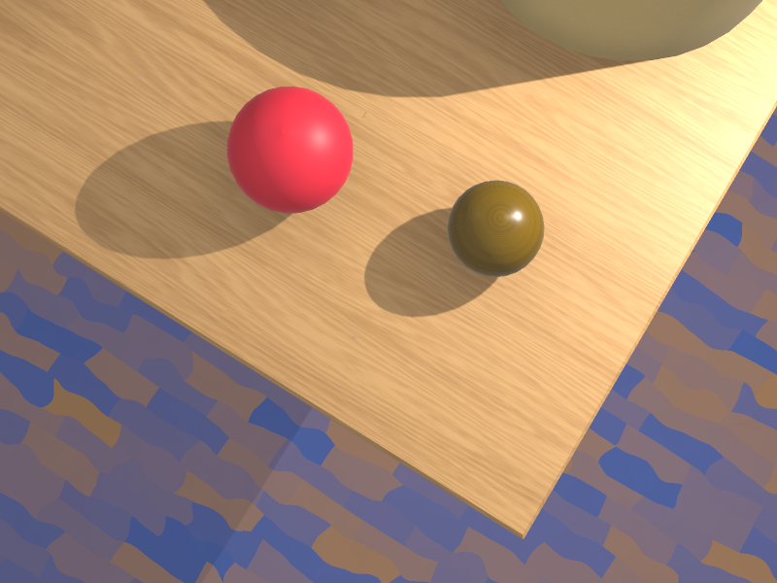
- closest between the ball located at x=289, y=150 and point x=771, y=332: The ball located at x=289, y=150
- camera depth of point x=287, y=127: 52.5 cm
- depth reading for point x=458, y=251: 55.1 cm
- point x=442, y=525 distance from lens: 133.5 cm
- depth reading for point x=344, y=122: 54.7 cm
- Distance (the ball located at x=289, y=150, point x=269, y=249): 7.7 cm
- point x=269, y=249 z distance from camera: 58.3 cm
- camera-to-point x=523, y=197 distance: 54.3 cm
